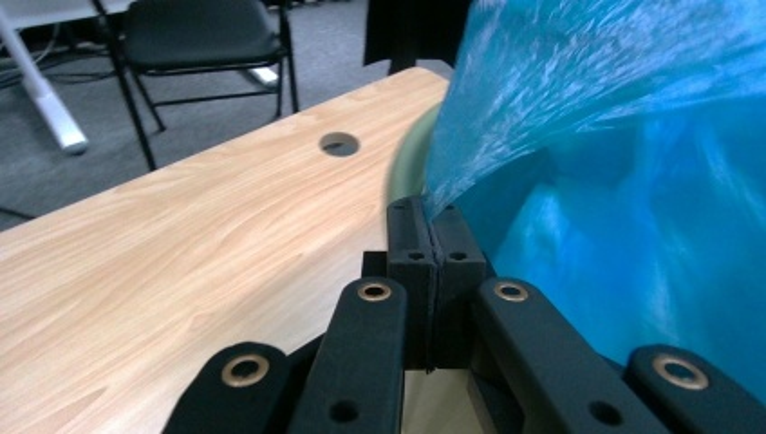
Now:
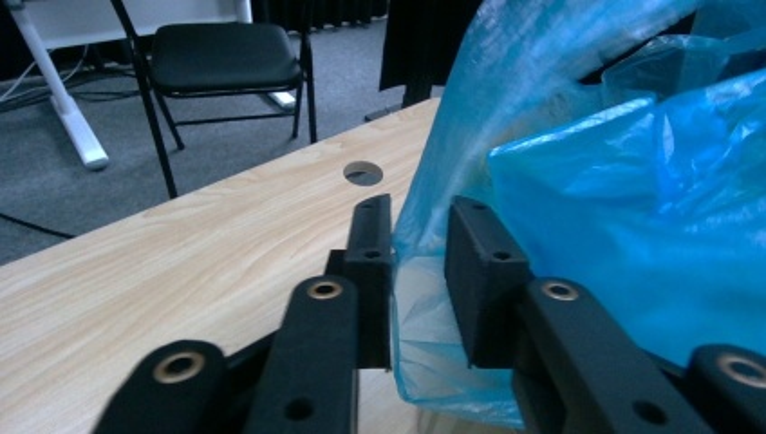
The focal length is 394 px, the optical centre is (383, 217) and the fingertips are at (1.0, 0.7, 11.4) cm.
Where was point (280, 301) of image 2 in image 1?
[256, 271]
